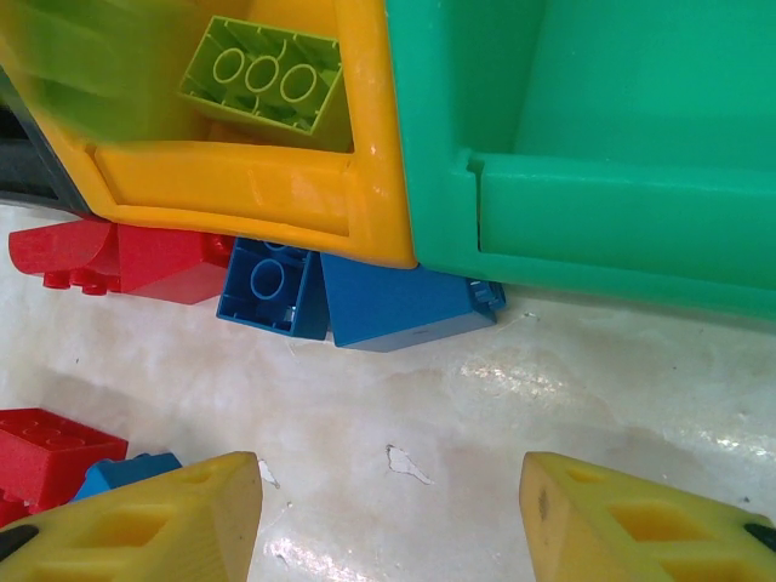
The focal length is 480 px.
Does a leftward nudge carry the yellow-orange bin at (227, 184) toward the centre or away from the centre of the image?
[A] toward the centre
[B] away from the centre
B
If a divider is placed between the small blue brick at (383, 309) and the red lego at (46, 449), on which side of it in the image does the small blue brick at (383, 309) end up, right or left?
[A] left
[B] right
B
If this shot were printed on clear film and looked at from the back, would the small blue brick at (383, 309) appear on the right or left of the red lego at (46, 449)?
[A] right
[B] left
B
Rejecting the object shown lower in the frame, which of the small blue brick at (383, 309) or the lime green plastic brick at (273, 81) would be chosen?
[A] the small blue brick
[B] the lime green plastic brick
B
